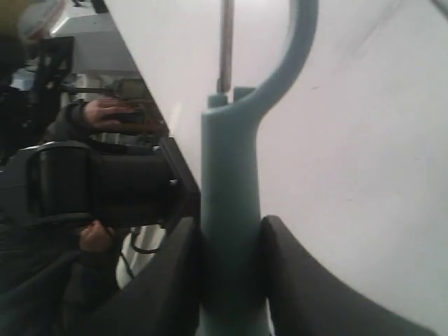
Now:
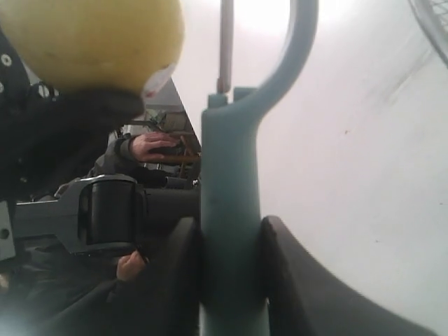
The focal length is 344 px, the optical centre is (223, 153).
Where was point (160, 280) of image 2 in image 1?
on the gripper
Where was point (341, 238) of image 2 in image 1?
[309, 199]
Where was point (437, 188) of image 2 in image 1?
[409, 143]
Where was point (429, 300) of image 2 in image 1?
[398, 257]
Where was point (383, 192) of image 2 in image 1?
[352, 150]
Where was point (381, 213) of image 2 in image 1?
[350, 171]
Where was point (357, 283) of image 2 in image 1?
[325, 243]
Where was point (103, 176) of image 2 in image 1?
[52, 142]
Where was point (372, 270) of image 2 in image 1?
[340, 230]
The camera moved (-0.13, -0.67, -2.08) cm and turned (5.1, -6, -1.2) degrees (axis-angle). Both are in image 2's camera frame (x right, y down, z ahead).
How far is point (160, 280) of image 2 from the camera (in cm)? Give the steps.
Same point in image 1: it moves with the camera, so can't triangulate
Depth ≈ 7.7 cm
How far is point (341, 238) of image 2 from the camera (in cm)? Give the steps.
Same point in image 1: (309, 199)
Lens distortion: small
Corrected for the turn = (309, 199) rotated by (-5.1, 6, 1.2) degrees = (349, 235)
Parallax in x = 349 - 341 = 8 px, too small to triangulate
Depth ≈ 26.4 cm
